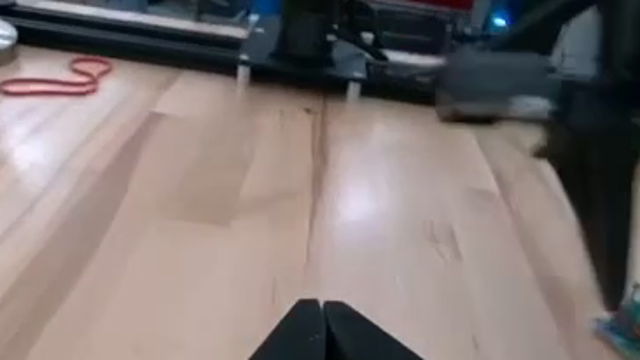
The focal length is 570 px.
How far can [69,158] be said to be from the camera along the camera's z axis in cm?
37.4

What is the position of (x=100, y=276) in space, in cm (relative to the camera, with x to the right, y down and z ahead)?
(-11.1, 4.9, 27.4)

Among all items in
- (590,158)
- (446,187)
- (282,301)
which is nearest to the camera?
(590,158)

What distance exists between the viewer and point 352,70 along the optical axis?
1.854 ft

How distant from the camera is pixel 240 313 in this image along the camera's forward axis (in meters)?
0.268

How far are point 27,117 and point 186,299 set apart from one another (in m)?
0.242

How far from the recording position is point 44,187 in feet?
1.109

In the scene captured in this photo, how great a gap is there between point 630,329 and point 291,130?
28.1cm

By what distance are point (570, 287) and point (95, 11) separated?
0.587 meters

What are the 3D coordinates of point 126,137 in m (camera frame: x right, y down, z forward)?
(-0.144, -0.032, 0.415)

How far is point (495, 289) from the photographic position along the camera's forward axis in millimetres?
320

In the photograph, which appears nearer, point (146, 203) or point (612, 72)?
point (612, 72)

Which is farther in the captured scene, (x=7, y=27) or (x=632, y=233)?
(x=7, y=27)

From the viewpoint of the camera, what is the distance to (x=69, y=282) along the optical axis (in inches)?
10.47

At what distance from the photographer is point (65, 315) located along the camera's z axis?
0.809 ft

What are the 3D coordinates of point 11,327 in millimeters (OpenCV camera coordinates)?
(-136, 65, 233)

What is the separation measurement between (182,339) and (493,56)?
0.176 m

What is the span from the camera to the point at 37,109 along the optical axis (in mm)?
434

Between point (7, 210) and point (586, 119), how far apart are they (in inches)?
11.60

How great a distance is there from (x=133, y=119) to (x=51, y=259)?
188 millimetres

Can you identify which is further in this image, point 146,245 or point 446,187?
point 446,187

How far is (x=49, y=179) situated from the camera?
1.140ft

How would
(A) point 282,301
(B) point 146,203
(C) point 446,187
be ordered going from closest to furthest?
(A) point 282,301
(B) point 146,203
(C) point 446,187
